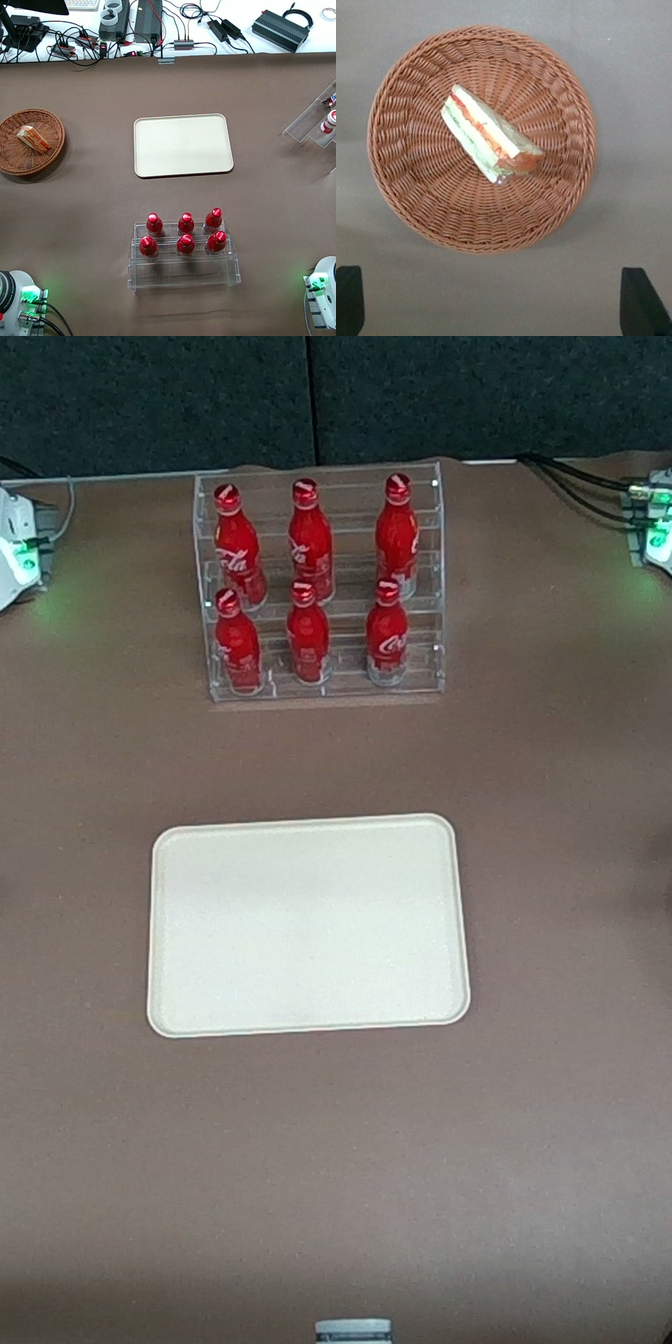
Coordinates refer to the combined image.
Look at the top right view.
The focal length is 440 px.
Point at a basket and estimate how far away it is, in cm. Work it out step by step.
Pixel: (406, 185)
Edges: (368, 139), (595, 139)
Span in the image = 595 - 368 = 227 px
Real span: about 29.1 cm
Distance = focal length * real span / span in the image = 440 * 29.1 / 227 = 56.4 cm
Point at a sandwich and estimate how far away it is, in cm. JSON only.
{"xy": [491, 137], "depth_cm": 50.5}
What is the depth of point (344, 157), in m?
0.624
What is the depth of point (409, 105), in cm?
59.1
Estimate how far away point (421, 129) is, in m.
0.602
